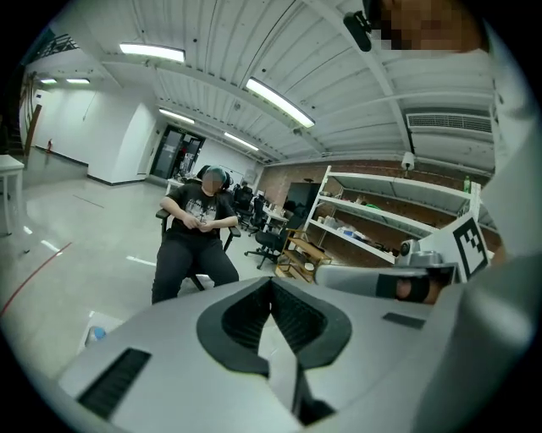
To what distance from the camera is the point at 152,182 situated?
3971 mm

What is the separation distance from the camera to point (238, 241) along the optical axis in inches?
104.71

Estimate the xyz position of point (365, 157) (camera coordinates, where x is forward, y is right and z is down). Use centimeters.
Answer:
(198.1, 182.4, -111.2)

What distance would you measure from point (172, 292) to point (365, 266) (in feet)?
7.541

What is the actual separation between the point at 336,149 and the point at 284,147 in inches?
68.52

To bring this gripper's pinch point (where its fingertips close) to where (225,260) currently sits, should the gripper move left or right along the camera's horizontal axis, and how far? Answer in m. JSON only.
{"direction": "left", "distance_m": 0.325}

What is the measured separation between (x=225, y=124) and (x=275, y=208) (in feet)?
10.280

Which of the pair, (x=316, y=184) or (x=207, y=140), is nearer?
(x=316, y=184)

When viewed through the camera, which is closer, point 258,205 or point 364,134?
point 364,134

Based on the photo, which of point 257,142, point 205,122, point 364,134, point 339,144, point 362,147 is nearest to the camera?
point 364,134

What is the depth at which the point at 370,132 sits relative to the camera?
166.8 centimetres

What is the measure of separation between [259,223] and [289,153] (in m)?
2.840

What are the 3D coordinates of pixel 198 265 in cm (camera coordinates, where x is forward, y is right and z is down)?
(82.5, -51.4, 36.4)

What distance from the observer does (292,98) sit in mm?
1722

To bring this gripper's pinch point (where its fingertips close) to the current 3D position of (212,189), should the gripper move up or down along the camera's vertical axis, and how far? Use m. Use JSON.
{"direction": "up", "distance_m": 0.297}

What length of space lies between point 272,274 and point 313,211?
3.977 feet

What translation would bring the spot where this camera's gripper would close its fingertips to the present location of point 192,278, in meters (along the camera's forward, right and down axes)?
(0.921, -0.731, 0.540)

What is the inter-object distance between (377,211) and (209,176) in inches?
70.03

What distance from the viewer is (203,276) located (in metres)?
1.278

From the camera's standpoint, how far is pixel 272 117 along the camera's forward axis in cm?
219.8

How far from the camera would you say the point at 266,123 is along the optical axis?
2807 millimetres

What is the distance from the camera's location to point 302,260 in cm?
173.2

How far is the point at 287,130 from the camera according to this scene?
2855mm

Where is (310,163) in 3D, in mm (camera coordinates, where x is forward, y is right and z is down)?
(3367, 1149, -1477)

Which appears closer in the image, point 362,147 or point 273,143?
point 362,147

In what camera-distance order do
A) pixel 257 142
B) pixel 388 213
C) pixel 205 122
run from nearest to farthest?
pixel 388 213, pixel 205 122, pixel 257 142

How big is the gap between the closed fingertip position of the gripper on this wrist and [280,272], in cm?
189.0
